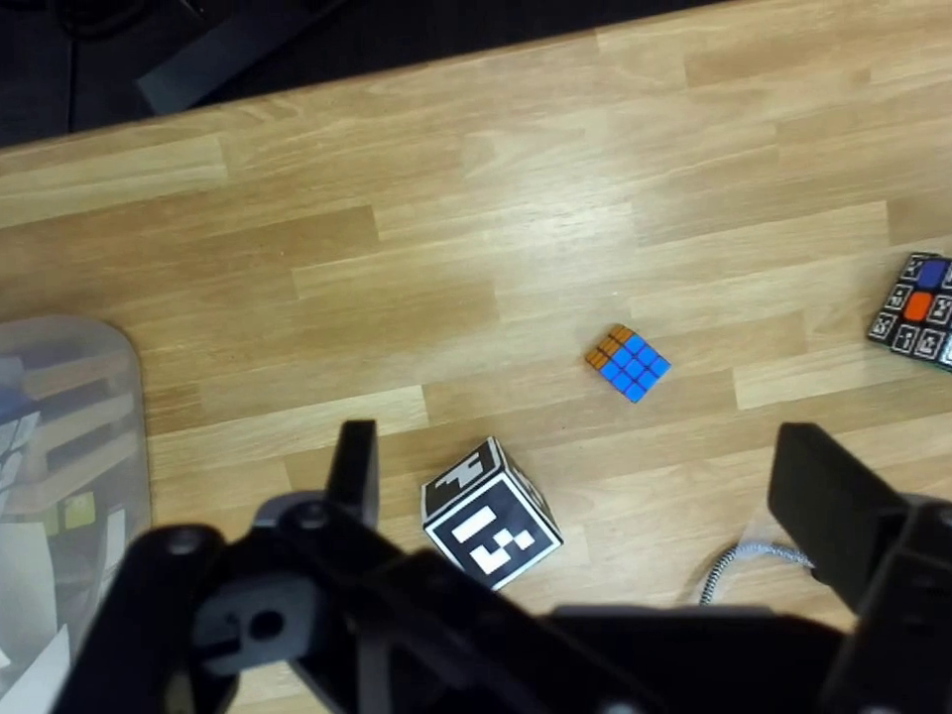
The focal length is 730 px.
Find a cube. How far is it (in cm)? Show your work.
Pixel: (492, 531)
Endpoints: (449, 468), (525, 570)
Size in the image = sqrt((525 - 449)**2 + (570 - 468)**2) = 127 px
Real size ~ 7.2 cm
Depth = focal length * real size / size in the image = 730 * 7.2 / 127 = 41.4 cm
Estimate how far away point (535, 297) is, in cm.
42.7
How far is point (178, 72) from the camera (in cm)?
103.7
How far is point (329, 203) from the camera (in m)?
0.41
